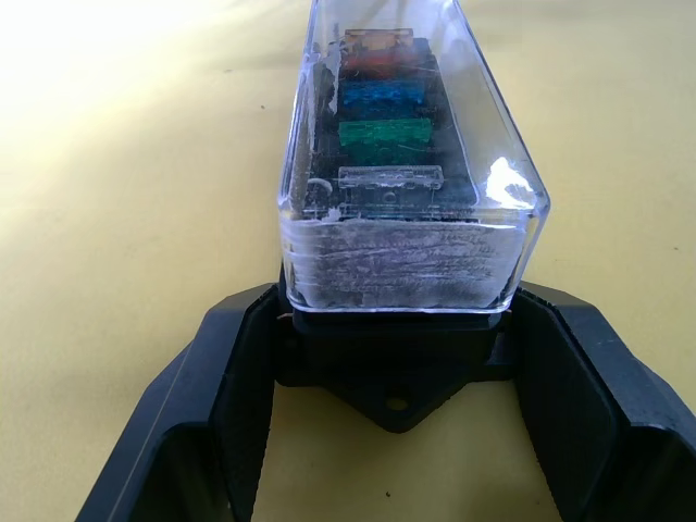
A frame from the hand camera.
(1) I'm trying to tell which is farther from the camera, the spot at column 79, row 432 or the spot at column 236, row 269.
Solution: spot at column 236, row 269
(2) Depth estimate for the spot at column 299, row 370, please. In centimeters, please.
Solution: 8.6
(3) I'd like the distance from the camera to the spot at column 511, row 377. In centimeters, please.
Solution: 8.5
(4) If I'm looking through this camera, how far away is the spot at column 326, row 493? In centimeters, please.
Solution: 8.3
